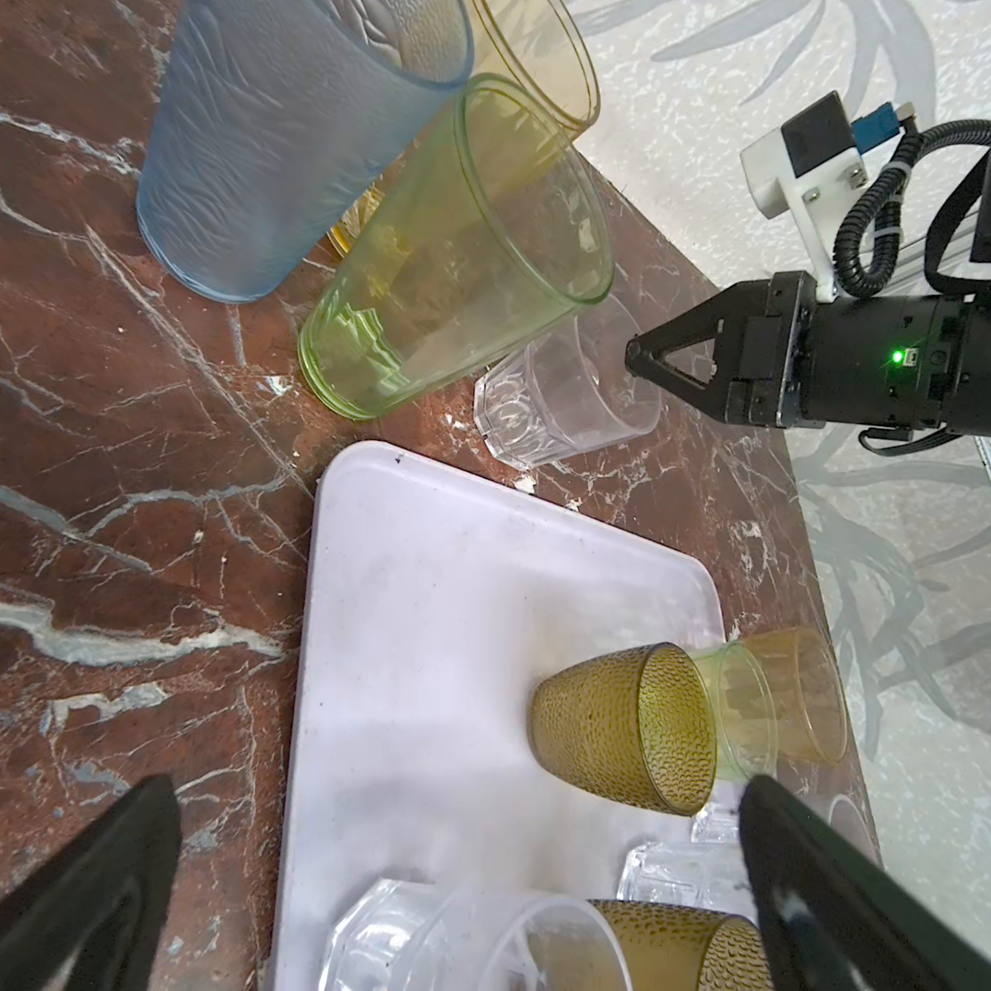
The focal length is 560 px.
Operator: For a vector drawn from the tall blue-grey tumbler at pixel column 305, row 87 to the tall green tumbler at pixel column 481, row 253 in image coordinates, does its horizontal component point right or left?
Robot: Right.
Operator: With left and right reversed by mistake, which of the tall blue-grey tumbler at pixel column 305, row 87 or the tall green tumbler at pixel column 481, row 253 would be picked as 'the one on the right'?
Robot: The tall blue-grey tumbler.
